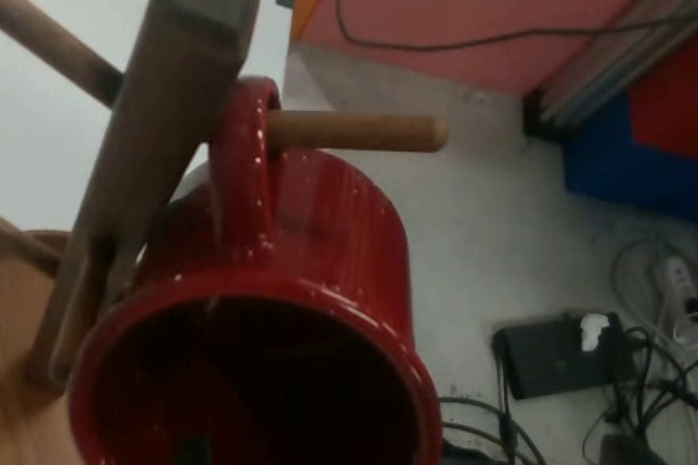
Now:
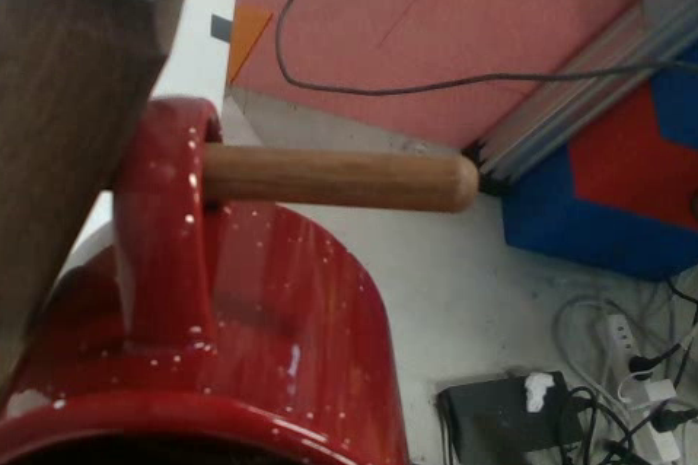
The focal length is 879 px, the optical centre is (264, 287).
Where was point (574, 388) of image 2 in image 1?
[629, 328]
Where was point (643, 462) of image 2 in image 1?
[696, 400]
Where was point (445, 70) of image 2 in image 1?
[504, 21]
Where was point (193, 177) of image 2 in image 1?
[260, 132]
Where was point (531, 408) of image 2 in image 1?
[585, 348]
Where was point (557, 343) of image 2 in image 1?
[615, 286]
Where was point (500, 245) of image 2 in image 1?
[560, 191]
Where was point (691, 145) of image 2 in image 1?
out of view
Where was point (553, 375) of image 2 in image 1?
[608, 316]
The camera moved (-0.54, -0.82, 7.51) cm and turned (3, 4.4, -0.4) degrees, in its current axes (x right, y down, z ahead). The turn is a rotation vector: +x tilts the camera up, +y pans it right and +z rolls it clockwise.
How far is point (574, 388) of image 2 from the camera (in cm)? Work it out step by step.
In image 1: (629, 328)
Lens distortion: small
Corrected for the turn = (629, 328) rotated by (-3, -4.4, 0.4) degrees = (553, 375)
Disparity in x = 553 − 574 = -21 px
Pixels from centre = 553 − 264 = 289 px
Depth = (focal length × move right − pixels from centre × move ahead) / disparity = (879 × (-0.54) − 289 × 7.51) / (-21) = (-474.66 − 2170.39) / (-21) = -2645.05 / (-21) = 126.0 cm
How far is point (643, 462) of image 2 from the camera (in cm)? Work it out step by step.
In image 1: (696, 400)
Lens distortion: small
Corrected for the turn = (696, 400) rotated by (-3, -4.4, 0.4) degrees = (617, 445)
Disparity in x = 617 − 643 = -26 px
Pixels from centre = 617 − 264 = 353 px
Depth = (focal length × move right − pixels from centre × move ahead) / disparity = (879 × (-0.54) − 353 × 7.51) / (-26) = (-474.66 − 2651.03) / (-26) = -3125.69 / (-26) = 120.2 cm
